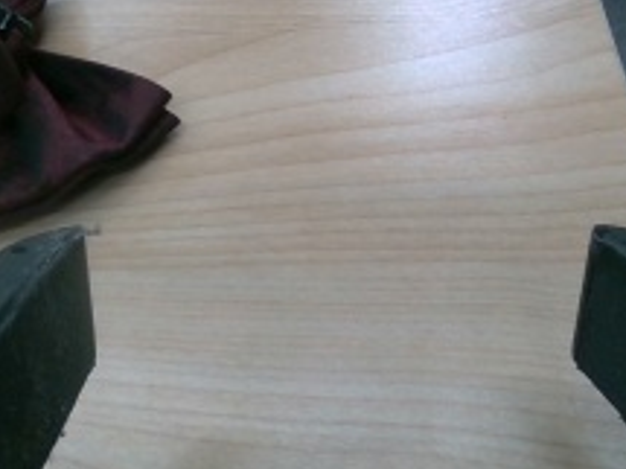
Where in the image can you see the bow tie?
(50,129)

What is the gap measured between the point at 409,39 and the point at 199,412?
0.12m

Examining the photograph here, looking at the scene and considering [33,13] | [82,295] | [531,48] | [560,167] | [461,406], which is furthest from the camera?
[33,13]

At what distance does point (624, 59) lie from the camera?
3.615ft

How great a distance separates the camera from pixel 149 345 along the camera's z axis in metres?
0.14

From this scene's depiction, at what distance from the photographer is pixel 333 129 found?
0.17m

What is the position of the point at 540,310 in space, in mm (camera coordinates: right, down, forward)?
(46, 16, 132)

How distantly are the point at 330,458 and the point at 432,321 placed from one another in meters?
0.04

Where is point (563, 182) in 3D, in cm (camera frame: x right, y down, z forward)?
(5.8, -1.2, 14.9)

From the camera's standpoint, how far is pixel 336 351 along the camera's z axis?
131 mm

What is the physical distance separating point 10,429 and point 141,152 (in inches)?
4.30

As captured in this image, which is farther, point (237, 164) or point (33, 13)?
point (33, 13)

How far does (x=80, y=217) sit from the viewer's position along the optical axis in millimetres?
159

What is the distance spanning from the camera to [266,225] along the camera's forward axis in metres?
0.15

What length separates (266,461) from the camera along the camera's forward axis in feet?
0.39

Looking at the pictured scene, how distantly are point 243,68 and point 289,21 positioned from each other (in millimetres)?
24

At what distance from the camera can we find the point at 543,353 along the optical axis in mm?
126

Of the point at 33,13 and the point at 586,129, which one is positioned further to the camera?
the point at 33,13
